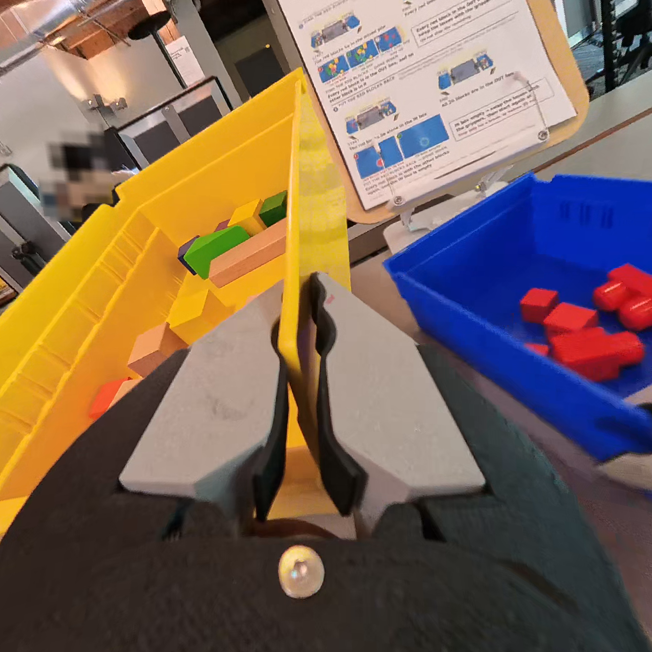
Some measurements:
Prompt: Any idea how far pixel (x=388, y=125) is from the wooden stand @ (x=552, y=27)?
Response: 22.8 cm or so.

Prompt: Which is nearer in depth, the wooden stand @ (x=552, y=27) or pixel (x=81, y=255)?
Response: Pixel (x=81, y=255) is nearer.

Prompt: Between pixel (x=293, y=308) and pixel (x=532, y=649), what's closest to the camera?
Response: Pixel (x=532, y=649) is closer.

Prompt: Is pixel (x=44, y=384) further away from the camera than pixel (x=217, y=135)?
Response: No.

